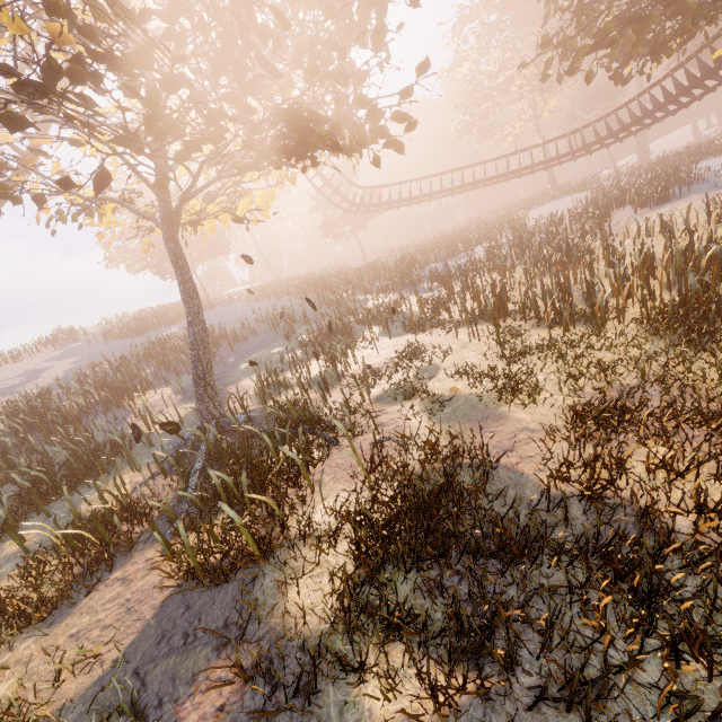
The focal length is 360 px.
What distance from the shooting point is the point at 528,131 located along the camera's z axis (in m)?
66.5

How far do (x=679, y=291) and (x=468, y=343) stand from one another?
16.4 feet

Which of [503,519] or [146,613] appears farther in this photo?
[146,613]

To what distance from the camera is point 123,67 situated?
17.8ft

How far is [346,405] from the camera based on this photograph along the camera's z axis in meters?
9.26

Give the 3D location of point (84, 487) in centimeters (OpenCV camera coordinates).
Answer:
(-725, 332, 945)

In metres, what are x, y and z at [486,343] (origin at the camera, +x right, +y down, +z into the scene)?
(3.73, -0.52, 10.70)

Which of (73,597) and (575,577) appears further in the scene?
(73,597)

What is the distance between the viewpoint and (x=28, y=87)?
17.5ft

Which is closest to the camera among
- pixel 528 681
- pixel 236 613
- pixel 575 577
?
pixel 528 681

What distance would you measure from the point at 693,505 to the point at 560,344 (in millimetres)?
5556

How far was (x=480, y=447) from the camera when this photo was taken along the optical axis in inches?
235

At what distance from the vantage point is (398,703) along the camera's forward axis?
10.8 feet

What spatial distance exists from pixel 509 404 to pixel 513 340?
11.8 ft

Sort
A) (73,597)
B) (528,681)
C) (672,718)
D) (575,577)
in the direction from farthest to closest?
(73,597), (575,577), (528,681), (672,718)

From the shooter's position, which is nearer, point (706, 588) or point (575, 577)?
point (706, 588)

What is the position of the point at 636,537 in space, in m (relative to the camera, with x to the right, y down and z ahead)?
(2.97, 1.90, 3.88)

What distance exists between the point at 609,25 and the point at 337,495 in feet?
59.1

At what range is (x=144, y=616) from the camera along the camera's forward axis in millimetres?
5152

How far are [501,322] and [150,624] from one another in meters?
11.4

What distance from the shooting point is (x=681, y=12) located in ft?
39.8

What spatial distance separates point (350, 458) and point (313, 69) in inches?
268

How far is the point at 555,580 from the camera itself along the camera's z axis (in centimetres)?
384
